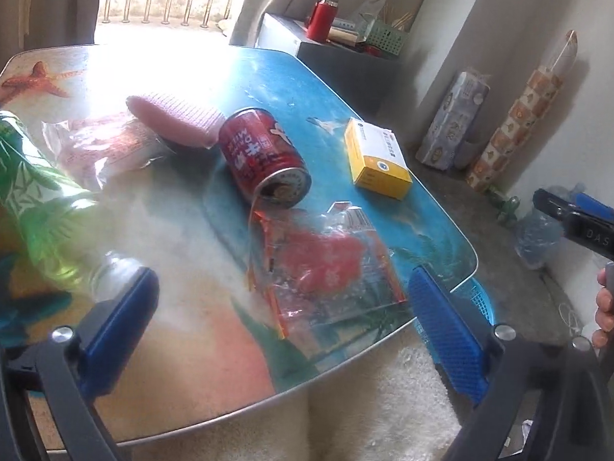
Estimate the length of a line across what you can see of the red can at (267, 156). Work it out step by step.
True size ≈ 6.0 cm
Endpoints: (233, 175), (292, 144)
Size in pixels = √((292 - 233)² + (175 - 144)²) = 67 px
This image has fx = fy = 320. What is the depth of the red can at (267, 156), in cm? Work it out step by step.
Depth = focal length · true size / size in pixels = 320 · 6.0 / 67 = 28.7 cm
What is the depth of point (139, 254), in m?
0.222
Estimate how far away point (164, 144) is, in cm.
30.7
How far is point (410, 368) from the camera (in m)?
0.231
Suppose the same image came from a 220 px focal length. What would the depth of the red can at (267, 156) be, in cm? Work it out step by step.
Depth = focal length · true size / size in pixels = 220 · 6.0 / 67 = 19.7 cm
